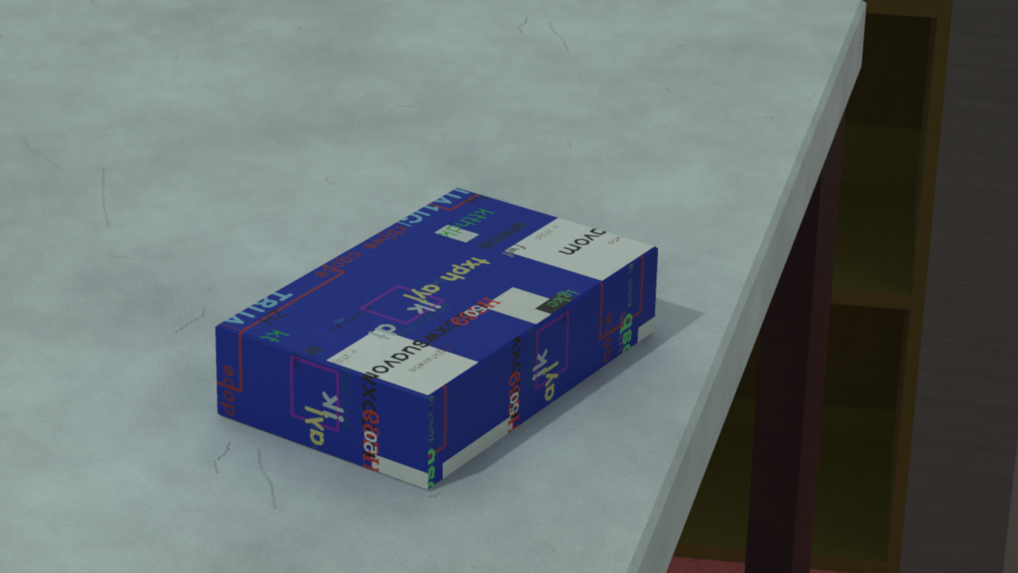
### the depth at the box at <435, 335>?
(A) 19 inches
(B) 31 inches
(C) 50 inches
(B) 31 inches

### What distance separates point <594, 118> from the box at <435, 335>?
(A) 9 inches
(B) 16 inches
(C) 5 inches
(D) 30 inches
(A) 9 inches

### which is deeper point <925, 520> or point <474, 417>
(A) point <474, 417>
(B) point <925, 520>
(B) point <925, 520>

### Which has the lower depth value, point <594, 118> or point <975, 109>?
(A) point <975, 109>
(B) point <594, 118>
(B) point <594, 118>

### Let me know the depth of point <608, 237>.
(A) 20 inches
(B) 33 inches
(B) 33 inches

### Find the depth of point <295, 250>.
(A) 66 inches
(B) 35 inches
(B) 35 inches

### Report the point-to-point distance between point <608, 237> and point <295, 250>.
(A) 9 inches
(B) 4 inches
(B) 4 inches

